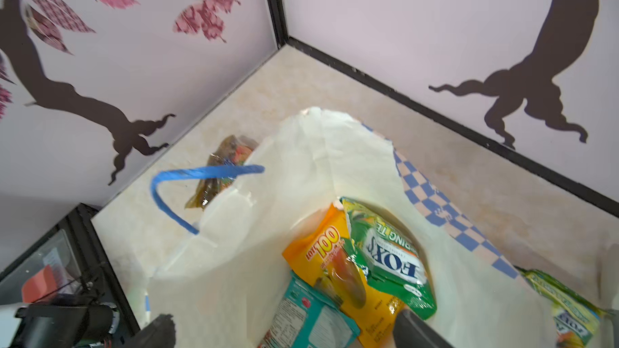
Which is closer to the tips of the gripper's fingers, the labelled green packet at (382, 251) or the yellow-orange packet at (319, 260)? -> The labelled green packet
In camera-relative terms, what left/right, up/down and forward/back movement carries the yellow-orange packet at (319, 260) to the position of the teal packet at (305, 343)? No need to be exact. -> Left by 25 mm, down by 109 mm, back by 30 mm
